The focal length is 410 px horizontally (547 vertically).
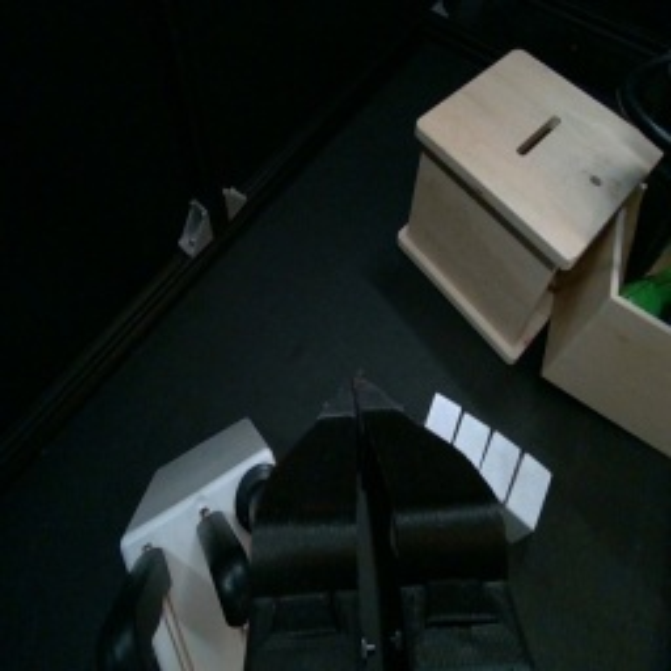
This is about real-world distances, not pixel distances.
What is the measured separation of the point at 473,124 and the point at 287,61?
0.602 feet

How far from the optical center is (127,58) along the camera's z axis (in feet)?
0.870

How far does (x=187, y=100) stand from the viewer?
30.7 centimetres

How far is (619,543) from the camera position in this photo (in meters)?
0.301

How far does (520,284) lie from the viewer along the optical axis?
1.077 feet

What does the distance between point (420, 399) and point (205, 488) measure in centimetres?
21.3

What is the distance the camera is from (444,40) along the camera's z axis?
1.863 feet

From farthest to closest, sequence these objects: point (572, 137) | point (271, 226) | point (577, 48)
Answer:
point (577, 48)
point (271, 226)
point (572, 137)

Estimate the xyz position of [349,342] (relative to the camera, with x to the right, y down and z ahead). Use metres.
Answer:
(0.011, 0.002, 0.363)

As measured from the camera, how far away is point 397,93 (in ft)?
1.702

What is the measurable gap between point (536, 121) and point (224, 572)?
344mm

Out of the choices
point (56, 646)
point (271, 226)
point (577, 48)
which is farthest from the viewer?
point (577, 48)

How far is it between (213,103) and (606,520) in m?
0.396

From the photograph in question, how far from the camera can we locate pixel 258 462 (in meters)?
0.177

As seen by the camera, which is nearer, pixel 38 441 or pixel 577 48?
pixel 38 441

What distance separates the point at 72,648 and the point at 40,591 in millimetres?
39

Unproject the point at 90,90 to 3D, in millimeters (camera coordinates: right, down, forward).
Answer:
(-155, -117, 255)

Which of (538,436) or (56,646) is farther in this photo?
(538,436)

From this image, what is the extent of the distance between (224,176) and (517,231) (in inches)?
10.18

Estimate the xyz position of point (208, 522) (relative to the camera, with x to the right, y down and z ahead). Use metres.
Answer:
(-0.050, 0.054, 0.158)

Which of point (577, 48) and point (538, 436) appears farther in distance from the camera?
point (577, 48)

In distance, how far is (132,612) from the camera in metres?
0.124

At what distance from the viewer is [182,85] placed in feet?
0.978
